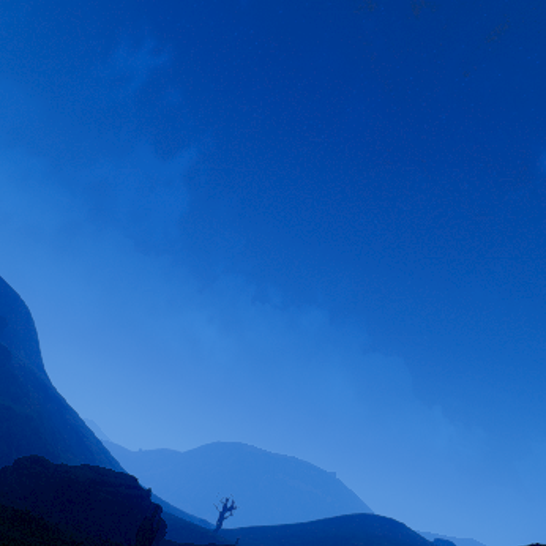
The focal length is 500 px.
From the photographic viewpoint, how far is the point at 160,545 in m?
51.0

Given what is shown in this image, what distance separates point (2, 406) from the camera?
7549 cm

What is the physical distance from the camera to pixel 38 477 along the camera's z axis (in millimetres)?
42587

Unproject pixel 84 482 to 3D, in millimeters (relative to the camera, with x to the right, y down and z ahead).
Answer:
(-15045, 16536, 41353)

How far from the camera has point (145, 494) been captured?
45.0m

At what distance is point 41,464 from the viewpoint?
149 ft

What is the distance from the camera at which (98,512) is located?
40.7 metres

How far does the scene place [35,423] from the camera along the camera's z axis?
79.5 meters

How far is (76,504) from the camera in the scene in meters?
40.3

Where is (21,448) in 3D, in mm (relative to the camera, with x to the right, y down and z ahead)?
(-35268, 24412, 72275)

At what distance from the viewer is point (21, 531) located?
18.5 metres
